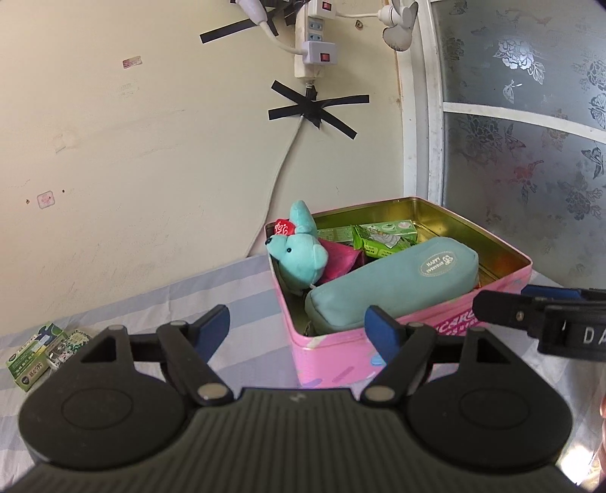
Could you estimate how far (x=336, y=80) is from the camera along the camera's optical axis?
481mm

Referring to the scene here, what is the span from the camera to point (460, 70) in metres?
0.440

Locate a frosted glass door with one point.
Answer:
[530,133]

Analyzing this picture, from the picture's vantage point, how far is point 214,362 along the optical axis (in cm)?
28.8

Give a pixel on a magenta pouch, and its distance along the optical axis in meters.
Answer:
[341,258], 0.376 meters

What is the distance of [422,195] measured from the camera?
0.645 metres

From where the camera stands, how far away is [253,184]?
0.485m

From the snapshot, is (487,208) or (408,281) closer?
(408,281)

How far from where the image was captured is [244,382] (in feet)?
0.854

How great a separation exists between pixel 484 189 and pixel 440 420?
61.6 centimetres

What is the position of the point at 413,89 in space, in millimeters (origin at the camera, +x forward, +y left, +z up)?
(521, -263, 343)

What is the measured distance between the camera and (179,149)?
0.405 meters

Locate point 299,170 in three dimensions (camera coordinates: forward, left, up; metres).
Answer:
(0.515, -0.006, 0.137)

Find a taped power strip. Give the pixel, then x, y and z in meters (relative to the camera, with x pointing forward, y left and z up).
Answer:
(301, 66), at (0.411, -0.010, 0.301)

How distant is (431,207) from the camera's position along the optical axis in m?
0.466

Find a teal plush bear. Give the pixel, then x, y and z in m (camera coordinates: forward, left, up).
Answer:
(299, 254), at (0.344, -0.005, -0.012)

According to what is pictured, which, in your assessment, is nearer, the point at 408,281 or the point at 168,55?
the point at 408,281

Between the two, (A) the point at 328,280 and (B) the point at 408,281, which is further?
(A) the point at 328,280

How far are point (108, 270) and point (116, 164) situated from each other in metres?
0.181

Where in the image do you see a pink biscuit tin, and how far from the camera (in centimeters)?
(333, 360), 22.3 centimeters

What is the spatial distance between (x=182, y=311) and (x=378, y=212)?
37.7 centimetres

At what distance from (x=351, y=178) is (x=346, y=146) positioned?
7.0cm

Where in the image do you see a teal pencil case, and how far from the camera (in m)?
(394, 284), 0.300 m
